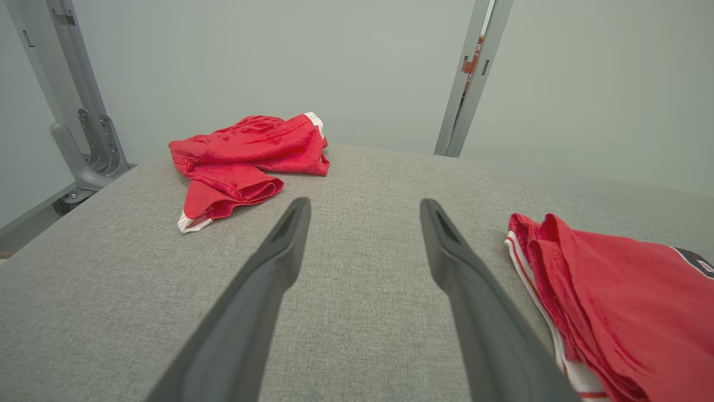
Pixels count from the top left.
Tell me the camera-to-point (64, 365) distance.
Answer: 15.3 cm
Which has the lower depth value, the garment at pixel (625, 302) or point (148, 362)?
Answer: Point (148, 362)
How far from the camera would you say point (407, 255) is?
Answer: 24.9 cm
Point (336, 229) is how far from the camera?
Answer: 26.8 cm
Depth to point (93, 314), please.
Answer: 18.1 cm
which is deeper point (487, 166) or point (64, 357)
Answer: Point (487, 166)
